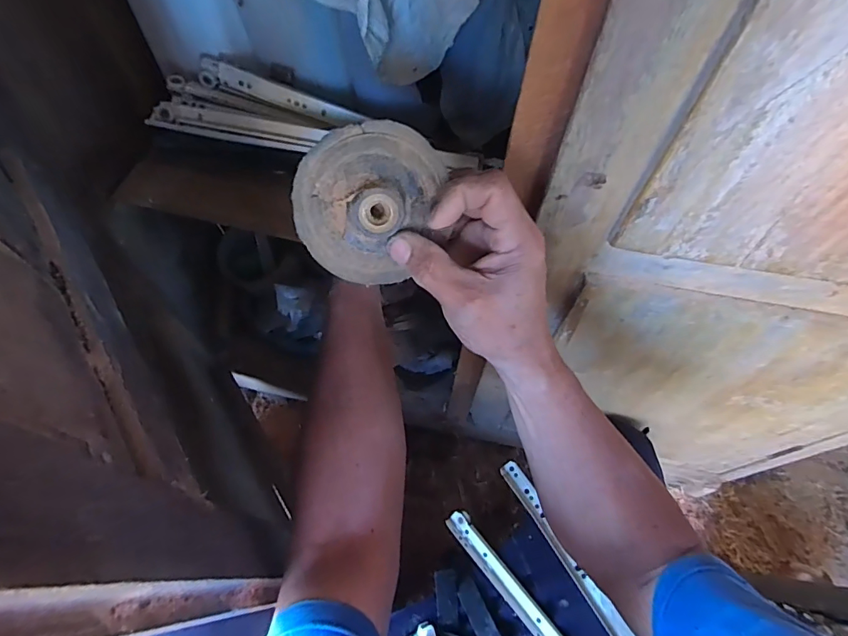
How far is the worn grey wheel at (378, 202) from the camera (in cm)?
26.5
